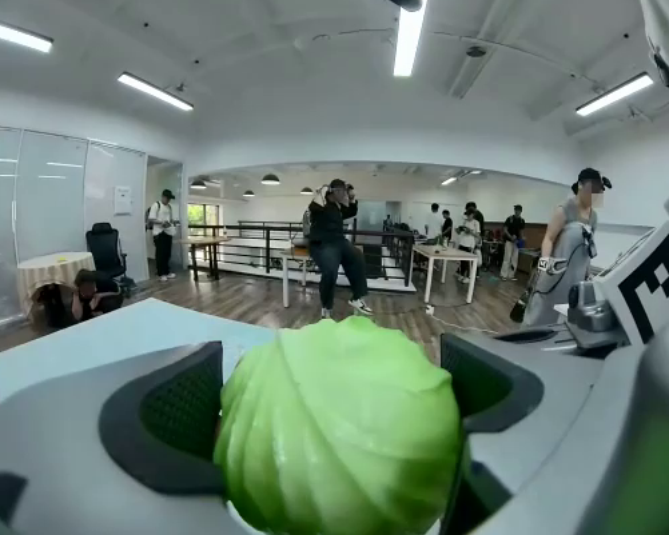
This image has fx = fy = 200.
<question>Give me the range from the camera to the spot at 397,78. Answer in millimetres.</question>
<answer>2224</answer>
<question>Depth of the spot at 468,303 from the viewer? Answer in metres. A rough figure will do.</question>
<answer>2.69</answer>
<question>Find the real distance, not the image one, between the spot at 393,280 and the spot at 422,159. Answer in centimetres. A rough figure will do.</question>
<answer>201</answer>
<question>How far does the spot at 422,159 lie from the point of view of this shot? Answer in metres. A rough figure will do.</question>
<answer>2.54</answer>
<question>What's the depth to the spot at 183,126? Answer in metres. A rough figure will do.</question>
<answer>2.60</answer>
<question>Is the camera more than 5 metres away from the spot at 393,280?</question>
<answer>No.</answer>
